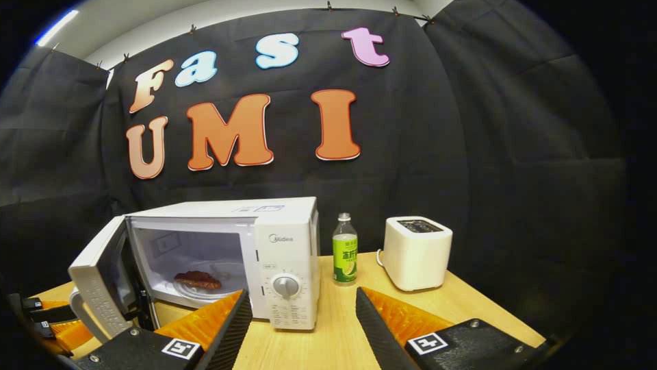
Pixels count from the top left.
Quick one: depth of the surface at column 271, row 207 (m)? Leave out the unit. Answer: 0.411
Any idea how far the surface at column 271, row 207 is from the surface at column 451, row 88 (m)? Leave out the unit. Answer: 0.902
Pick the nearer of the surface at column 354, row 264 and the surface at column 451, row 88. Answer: surface at column 354, row 264
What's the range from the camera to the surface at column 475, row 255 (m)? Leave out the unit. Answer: 0.692
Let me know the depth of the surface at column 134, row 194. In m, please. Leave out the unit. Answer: 0.711
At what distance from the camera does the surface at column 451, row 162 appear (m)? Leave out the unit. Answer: 0.749
